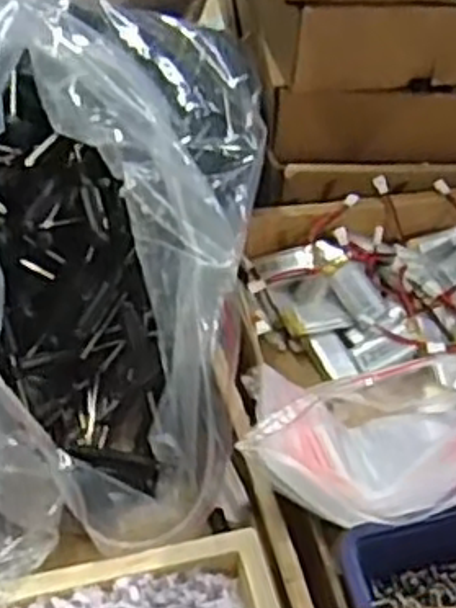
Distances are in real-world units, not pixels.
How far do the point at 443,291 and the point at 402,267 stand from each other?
27 millimetres

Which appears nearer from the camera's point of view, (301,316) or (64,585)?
(64,585)

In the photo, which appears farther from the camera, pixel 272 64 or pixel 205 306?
pixel 272 64

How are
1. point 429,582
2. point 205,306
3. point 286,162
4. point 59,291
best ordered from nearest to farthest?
point 429,582, point 205,306, point 59,291, point 286,162

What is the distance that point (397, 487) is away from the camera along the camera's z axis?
1.361 feet

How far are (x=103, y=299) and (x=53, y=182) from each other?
0.216 feet

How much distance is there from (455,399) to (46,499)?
0.698 ft

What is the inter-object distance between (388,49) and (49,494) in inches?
12.21

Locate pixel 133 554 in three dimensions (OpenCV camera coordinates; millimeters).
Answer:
(-40, 107, 422)

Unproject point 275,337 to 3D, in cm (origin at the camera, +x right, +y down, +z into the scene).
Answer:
(2.8, 1.9, 54.6)

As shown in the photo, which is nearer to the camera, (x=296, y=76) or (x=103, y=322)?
(x=103, y=322)

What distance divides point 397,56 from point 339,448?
24.5cm

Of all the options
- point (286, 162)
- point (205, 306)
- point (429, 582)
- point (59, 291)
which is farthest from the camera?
point (286, 162)

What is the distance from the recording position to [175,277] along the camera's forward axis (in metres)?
0.462

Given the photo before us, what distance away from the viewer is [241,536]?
0.435 m

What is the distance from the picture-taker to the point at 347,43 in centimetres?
53.1

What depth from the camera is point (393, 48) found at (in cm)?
54.2

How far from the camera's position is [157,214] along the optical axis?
45.7 cm

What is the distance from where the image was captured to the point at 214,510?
18.34 inches

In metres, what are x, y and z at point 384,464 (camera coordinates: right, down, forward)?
(0.072, 0.073, 0.432)

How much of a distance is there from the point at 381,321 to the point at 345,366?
34 mm

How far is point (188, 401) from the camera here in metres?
0.463

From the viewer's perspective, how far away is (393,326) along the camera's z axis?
537mm
